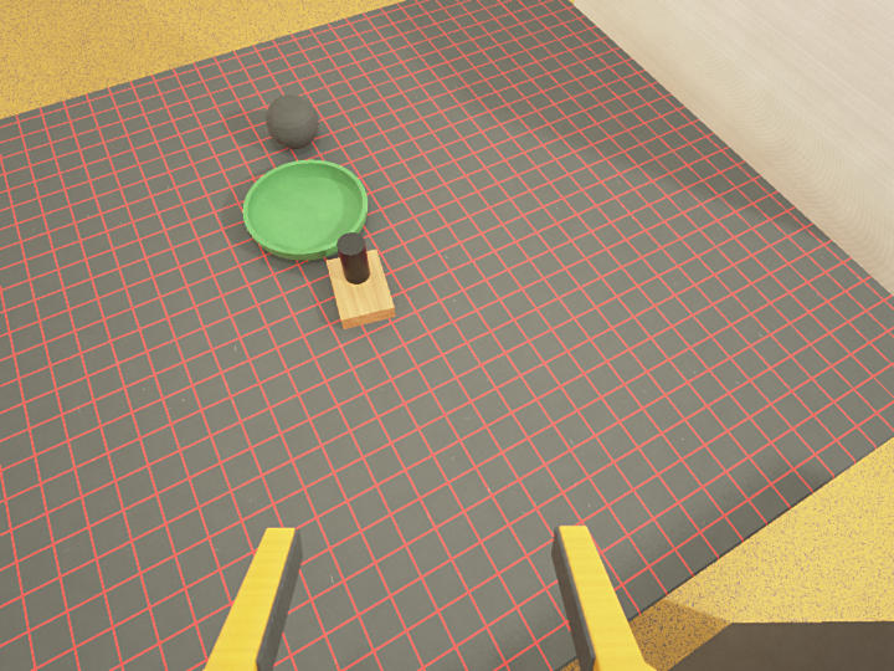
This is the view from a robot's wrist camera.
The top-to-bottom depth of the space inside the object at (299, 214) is 0.6 in.
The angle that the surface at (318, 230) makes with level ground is 0 degrees.
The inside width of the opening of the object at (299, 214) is 4.0 in.
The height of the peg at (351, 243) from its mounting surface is 1.6 in.
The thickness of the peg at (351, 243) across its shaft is 0.9 in.
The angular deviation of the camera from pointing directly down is 28 degrees.
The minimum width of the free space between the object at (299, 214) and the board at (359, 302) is 0.3 in.
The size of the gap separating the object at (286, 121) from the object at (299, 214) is 0.8 in.
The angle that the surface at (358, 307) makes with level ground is 1 degree.
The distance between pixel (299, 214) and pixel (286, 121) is 3.4 in.
